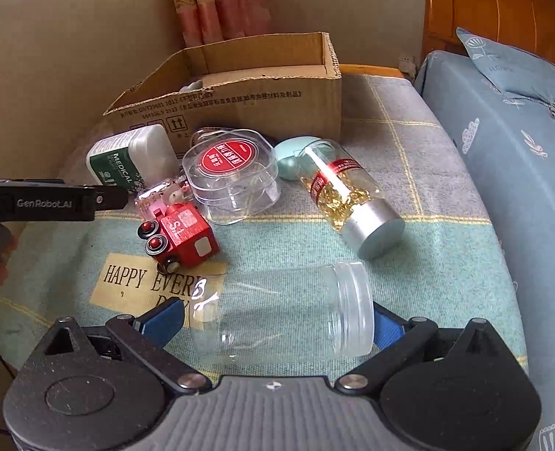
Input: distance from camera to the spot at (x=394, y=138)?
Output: 28 cm
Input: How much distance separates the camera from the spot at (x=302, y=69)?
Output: 40 cm
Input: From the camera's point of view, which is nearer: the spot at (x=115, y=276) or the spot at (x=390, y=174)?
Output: the spot at (x=115, y=276)
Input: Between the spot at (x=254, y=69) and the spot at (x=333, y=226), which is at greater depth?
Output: the spot at (x=254, y=69)
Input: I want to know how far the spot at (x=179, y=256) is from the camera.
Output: 19 cm
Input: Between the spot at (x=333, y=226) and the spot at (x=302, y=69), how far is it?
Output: 33 cm
